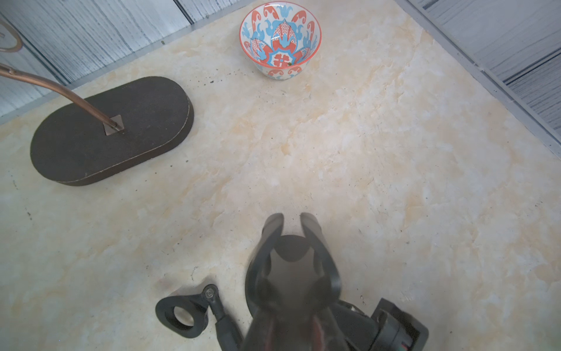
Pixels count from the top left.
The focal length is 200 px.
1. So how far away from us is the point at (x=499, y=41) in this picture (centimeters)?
35.9 centimeters.
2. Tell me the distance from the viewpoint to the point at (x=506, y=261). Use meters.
0.263 meters.
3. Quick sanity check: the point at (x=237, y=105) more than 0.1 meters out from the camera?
Yes.
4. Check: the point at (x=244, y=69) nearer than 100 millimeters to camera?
No.
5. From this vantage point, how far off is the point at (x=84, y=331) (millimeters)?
233 millimeters.
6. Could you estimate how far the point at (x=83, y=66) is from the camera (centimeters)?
33.2 centimeters.
